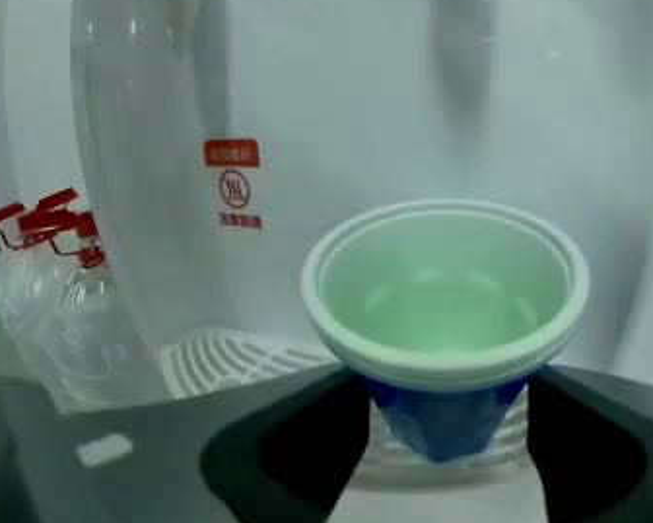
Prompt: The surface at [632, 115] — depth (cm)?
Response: That's 5.6cm.

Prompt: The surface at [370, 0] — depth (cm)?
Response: That's 8.8cm.

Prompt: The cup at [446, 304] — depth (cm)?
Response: That's 9.1cm.

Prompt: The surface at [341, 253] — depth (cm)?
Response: That's 8.9cm.

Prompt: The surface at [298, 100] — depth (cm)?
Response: That's 12.0cm.

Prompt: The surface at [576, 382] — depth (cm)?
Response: That's 5.4cm.

